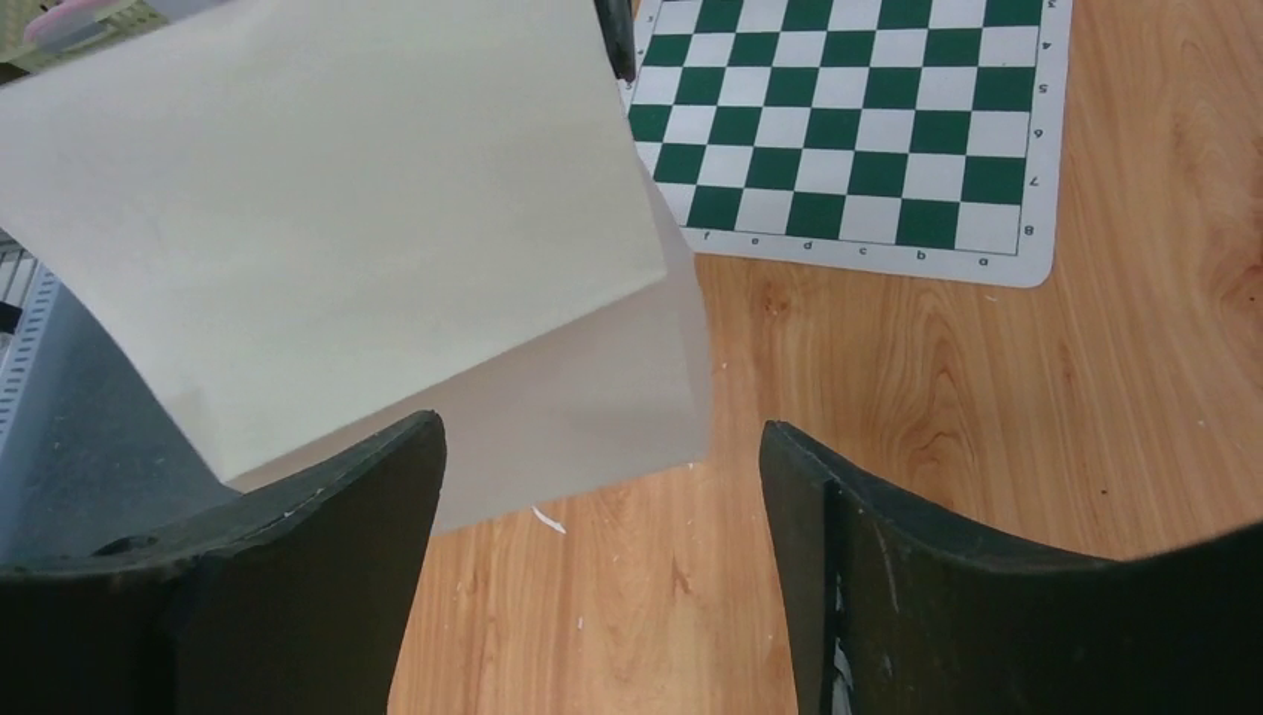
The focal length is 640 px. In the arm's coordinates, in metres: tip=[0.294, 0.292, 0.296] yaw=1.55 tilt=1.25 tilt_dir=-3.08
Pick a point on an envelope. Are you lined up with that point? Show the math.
Envelope: pixel (331, 194)
Spot straight below the gripper: (723, 534)
Error right in the image ≈ -0.049 m
Error up in the image ≈ 0.045 m
Image right, in the arm's axes = (cos(yaw), sin(yaw)) = (cos(1.55), sin(1.55)) = (0.021, 1.000)
Image up, in the arm's axes = (-sin(yaw), cos(yaw)) = (-1.000, 0.021)
Move = error right × image right + error up × image up = -0.049 × (0.021, 1.000) + 0.045 × (-1.000, 0.021) = (-0.046, -0.048) m
Target = tip + move = (0.294, 0.292) + (-0.046, -0.048) = (0.248, 0.244) m
Length of the move = √((-0.046)² + (-0.048)²) = 0.066 m
Lined up (within 0.02 m)? 0.066 ≥ 0.02, so no
